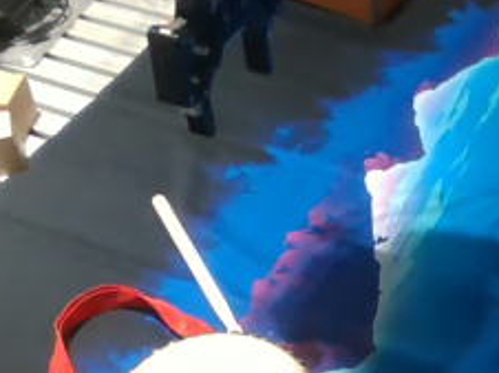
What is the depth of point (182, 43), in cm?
71.7
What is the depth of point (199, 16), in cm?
73.1
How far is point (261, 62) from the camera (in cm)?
84.7
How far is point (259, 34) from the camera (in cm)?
82.7
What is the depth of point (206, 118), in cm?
78.6
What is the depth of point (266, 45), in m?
0.83
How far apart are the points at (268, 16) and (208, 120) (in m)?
0.10
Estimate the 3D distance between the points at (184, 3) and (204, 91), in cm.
6.7
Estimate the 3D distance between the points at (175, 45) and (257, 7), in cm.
10.0
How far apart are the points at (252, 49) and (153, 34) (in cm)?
13.6
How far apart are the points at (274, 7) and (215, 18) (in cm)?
8.8
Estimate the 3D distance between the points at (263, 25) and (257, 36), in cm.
1.6
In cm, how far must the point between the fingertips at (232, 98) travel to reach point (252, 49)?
4.6
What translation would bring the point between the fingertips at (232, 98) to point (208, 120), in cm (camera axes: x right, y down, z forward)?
-1.3, 2.6, -4.4
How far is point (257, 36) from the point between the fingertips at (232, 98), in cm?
5.4
